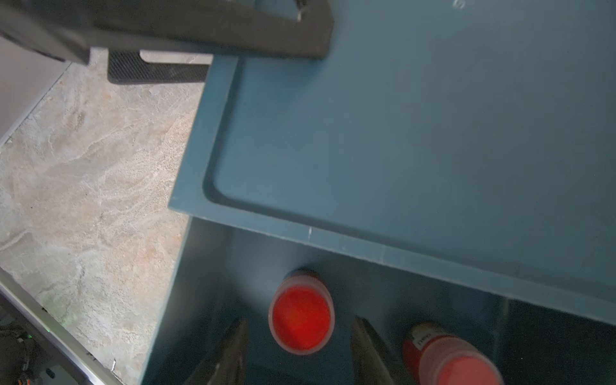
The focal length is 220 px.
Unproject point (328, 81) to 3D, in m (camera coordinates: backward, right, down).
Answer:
(-0.088, 0.011, -0.045)

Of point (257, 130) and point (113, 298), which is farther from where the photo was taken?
point (113, 298)

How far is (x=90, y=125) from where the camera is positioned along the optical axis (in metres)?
0.34

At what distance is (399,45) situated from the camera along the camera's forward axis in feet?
0.29

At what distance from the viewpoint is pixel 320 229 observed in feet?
0.26

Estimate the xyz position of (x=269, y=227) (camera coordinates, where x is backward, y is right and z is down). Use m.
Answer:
(-0.078, -0.011, 0.009)

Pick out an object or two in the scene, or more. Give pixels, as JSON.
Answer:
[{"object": "open drawer", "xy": [206, 300]}, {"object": "red paint can", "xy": [302, 313]}]

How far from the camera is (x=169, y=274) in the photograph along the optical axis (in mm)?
300

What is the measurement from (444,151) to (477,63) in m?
0.04

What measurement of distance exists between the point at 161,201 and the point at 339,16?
0.32m

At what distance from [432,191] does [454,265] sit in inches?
1.02

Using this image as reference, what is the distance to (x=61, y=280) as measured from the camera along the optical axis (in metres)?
0.31

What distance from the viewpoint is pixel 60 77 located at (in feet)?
1.16

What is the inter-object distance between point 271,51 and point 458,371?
150 mm

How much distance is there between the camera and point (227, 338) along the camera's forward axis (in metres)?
0.08

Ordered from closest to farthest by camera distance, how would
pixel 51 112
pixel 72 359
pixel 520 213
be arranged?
pixel 520 213, pixel 72 359, pixel 51 112

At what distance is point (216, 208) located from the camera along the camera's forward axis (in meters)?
0.08

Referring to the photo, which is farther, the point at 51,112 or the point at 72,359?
the point at 51,112
